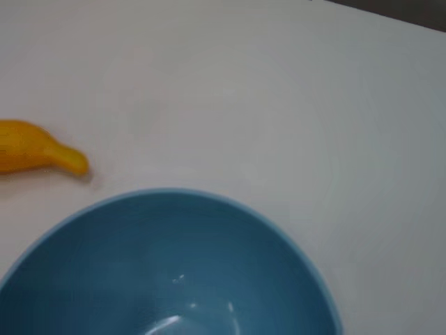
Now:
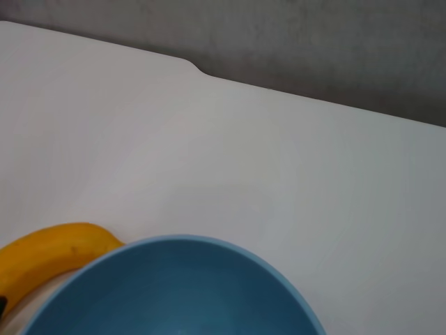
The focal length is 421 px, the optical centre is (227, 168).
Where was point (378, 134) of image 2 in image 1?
[362, 34]
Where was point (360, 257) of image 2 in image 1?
[333, 168]
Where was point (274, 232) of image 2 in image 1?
[239, 140]
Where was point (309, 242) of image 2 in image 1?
[278, 151]
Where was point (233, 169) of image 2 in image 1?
[196, 69]
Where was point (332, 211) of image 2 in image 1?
[306, 118]
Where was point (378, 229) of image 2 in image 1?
[355, 138]
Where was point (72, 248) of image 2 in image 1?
[1, 150]
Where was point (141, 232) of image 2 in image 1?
[87, 137]
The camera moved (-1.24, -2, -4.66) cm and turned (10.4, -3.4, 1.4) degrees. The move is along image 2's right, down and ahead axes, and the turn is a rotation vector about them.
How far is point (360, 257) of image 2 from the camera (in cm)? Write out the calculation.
In image 1: (333, 168)
Lens distortion: small
Corrected for the turn = (333, 168) rotated by (-10.4, 3.4, -1.4) degrees = (363, 243)
Parallax in y = 243 - 257 = -14 px
Pixels from centre = 243 - 168 = 75 px
Depth = (focal length * move down - pixels from centre * move ahead) / parallax = (421 * (-2) - 75 * (-4.66)) / (-14) = (-842 - (-349.5)) / (-14) = -492.5 / (-14) = 35.2 cm
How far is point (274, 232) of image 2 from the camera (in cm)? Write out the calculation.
In image 1: (239, 140)
Lens distortion: small
Corrected for the turn = (239, 140) rotated by (-10.4, 3.4, -1.4) degrees = (264, 216)
Parallax in y = 216 - 232 = -16 px
Pixels from centre = 216 - 168 = 48 px
Depth = (focal length * move down - pixels from centre * move ahead) / parallax = (421 * (-2) - 48 * (-4.66)) / (-16) = (-842 - (-223.68)) / (-16) = -618.32 / (-16) = 38.6 cm
